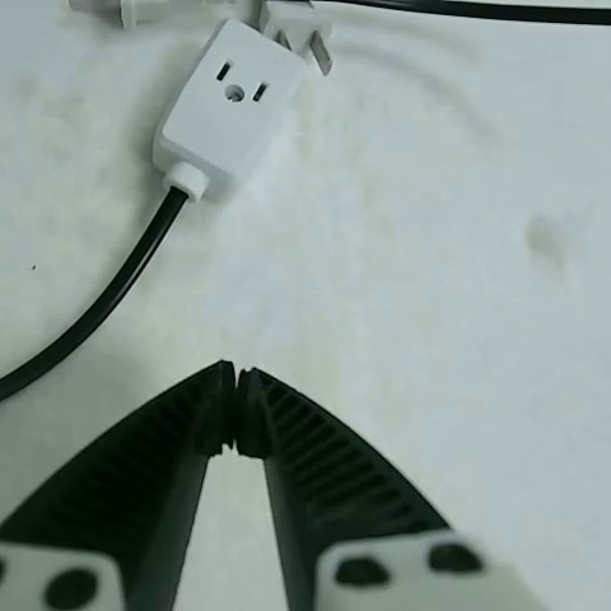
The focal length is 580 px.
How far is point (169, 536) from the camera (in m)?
0.09
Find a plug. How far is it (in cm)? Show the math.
Position in the image: (214, 134)
Edges: (180, 90), (268, 142)
Size in the image = √((268 - 180)² + (142 - 90)²) = 102 px
True size ≈ 2.8 cm
Distance = focal length × true size / size in the image = 580 × 2.8 / 102 = 15.9 cm
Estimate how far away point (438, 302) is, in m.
0.18
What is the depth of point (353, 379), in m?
0.17
